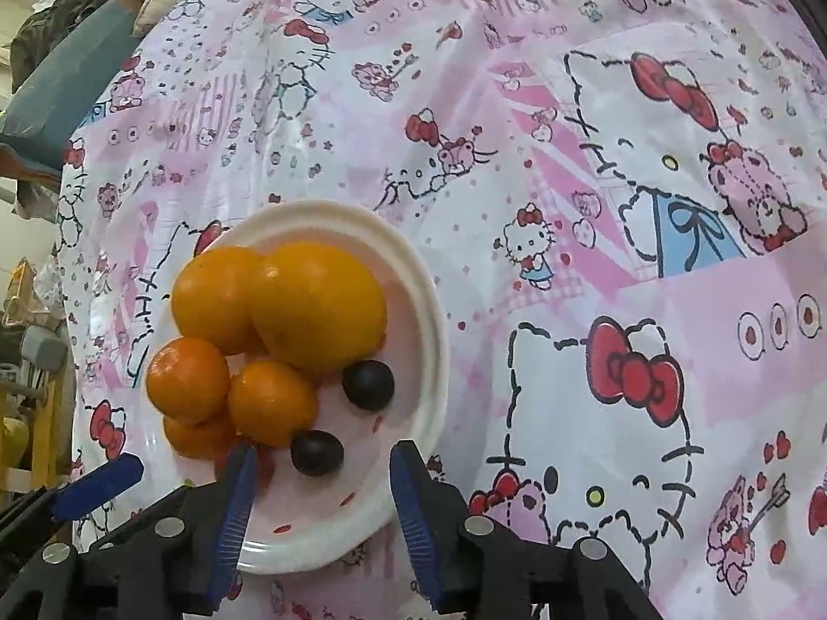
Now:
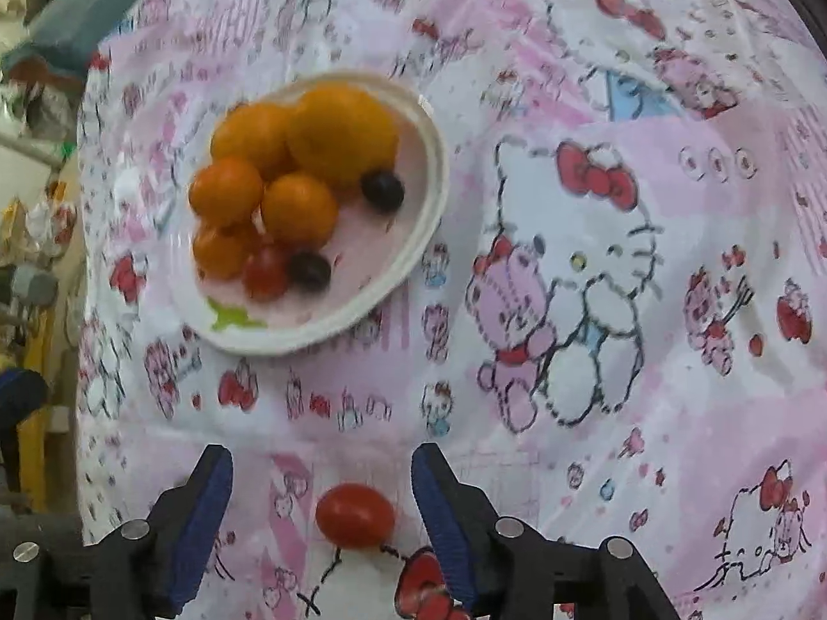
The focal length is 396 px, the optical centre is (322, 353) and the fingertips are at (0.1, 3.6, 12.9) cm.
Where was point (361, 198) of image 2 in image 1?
[342, 389]
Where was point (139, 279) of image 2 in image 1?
[118, 433]
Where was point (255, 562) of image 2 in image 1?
out of view
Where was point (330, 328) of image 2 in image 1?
[309, 558]
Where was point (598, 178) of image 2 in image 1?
[636, 374]
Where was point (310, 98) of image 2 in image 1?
[277, 258]
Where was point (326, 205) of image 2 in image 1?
[299, 405]
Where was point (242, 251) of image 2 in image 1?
[216, 440]
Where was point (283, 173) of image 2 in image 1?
[251, 354]
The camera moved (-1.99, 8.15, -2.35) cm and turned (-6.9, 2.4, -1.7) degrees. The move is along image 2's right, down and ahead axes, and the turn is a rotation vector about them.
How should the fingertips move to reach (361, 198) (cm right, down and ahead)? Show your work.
Match in image 1: (342, 389)
Lens distortion: small
Without the rotation = (342, 389) rotated by (6.9, -2.4, 1.7) degrees = (325, 342)
Parallax in y = 342 − 198 = 144 px
Pixels from centre = 342 − 353 = -11 px
Depth = (focal length × move down − pixels from centre × move ahead) / parallax = (396 × 8.15 − (-11) × (-2.35)) / 144 = (3227.4 − 25.85) / 144 = 3201.55 / 144 = 22.2 cm
Right of the camera ≈ 2.3 cm
Down from the camera ≈ -9.3 cm
From the fingertips = (right, down, depth) − fingertips = (2.3, -9.3, 22.2) − (0.1, 3.6, 12.9) = (2.2, -12.9, 9.3) cm
Between the fingers? no
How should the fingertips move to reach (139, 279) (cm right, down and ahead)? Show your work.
Match in image 1: (118, 433)
Lens distortion: too large to triangulate
Depth ≈ 28.1 cm
Right of the camera ≈ -14.2 cm
Down from the camera ≈ -5.8 cm
From the fingertips = (right, down, depth) − fingertips = (-14.2, -5.8, 28.1) − (0.1, 3.6, 12.9) = (-14.3, -9.4, 15.2) cm
Between the fingers? no
